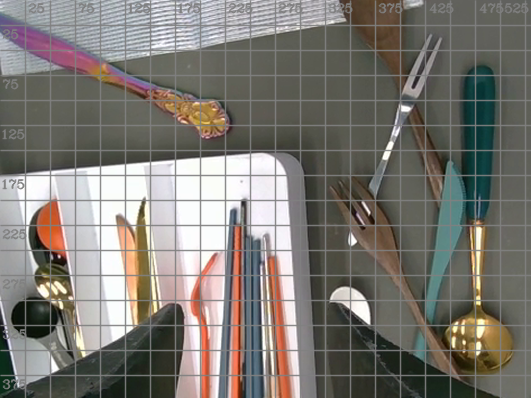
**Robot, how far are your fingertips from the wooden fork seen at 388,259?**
5.8 inches

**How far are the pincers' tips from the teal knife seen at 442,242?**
6.2 inches

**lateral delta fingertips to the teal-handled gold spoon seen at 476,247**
5.0 inches to the right

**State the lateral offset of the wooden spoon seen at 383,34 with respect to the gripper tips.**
2.8 inches to the right

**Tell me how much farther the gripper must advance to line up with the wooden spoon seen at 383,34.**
6.7 inches

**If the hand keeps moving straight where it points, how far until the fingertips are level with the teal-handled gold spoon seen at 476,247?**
3.3 inches

